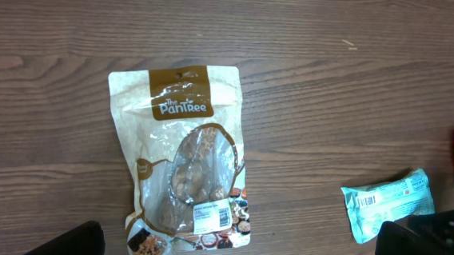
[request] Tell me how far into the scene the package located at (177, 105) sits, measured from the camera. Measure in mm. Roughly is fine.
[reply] 296 mm
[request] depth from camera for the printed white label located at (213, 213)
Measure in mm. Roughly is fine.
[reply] 314 mm
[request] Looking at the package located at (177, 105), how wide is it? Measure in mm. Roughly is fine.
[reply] 134 mm
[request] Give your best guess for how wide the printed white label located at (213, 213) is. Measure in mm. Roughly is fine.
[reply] 46 mm
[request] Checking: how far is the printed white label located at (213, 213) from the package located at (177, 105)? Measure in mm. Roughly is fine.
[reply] 135 mm
